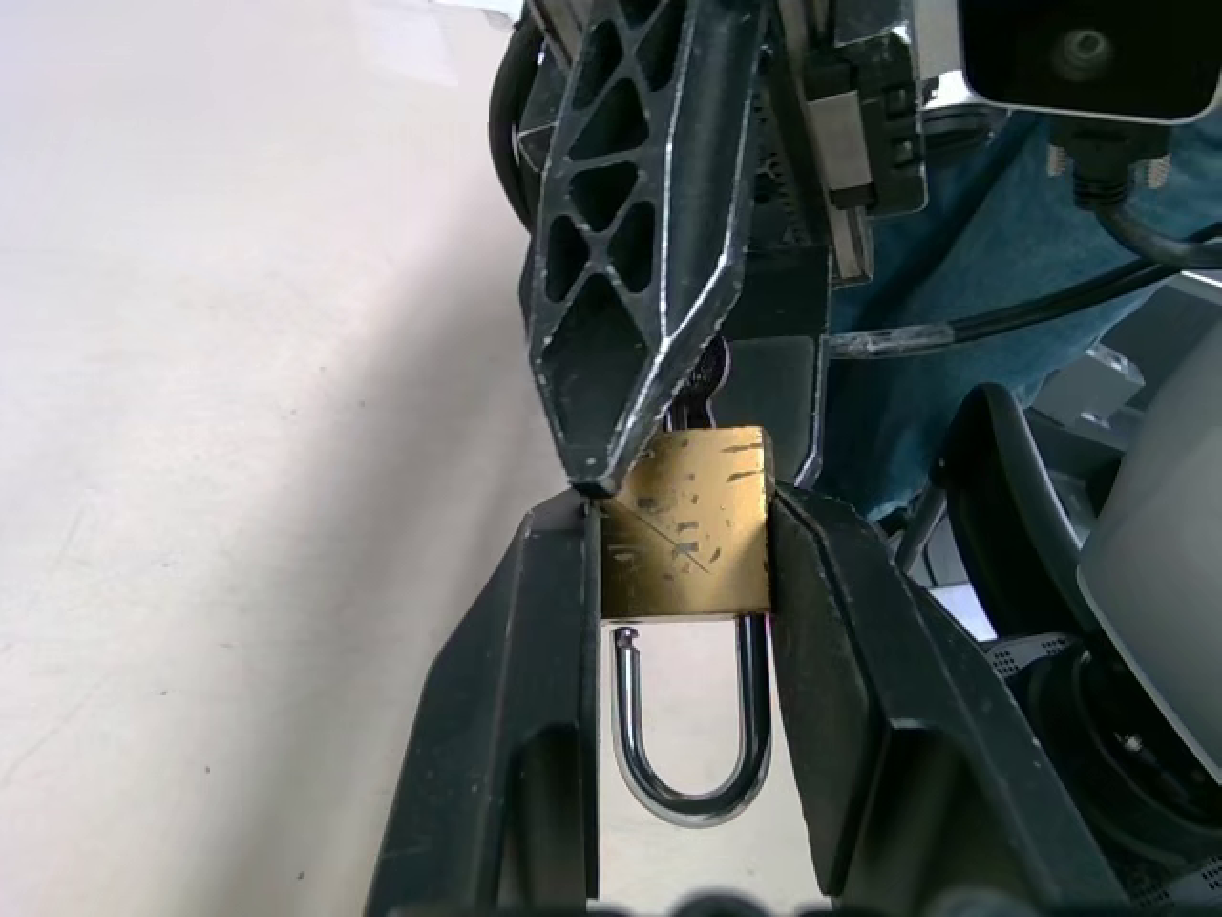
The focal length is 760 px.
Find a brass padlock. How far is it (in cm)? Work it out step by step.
Pixel: (688, 526)
Edge pixels: (684, 428), (689, 615)
Apparent span = sqrt((689 - 684)^2 + (615 - 428)^2) = 187 px
True span ≈ 2.2 cm
Distance = focal length * true span / apparent span = 760 * 2.2 / 187 = 8.9 cm
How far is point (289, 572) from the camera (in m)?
0.220
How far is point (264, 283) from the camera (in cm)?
29.1
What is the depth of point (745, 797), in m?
0.095
